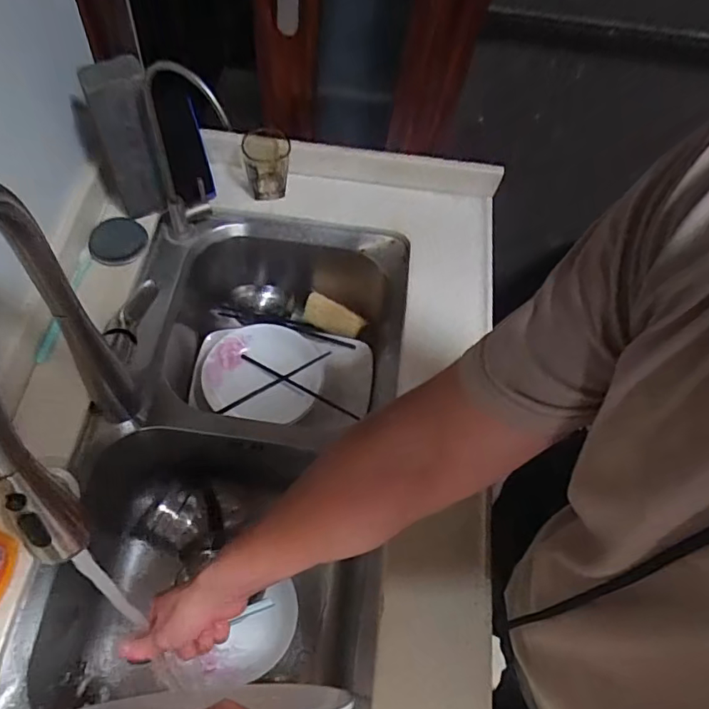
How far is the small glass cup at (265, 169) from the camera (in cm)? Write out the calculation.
Edges: (265, 128), (265, 201)
Physical size ≈ 11.3 cm
Size in pixels = 201 - 128 = 73 px
Focal length ≈ 530 px
Depth = focal length · physical size / size in pixels = 530 · 11.3 / 73 = 82.0 cm
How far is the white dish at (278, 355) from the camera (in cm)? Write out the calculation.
Edges: (197, 374), (325, 374)
Physical size ≈ 21.1 cm
Size in pixels = 325 - 197 = 128 px
Depth = focal length · physical size / size in pixels = 530 · 21.1 / 128 = 87.4 cm
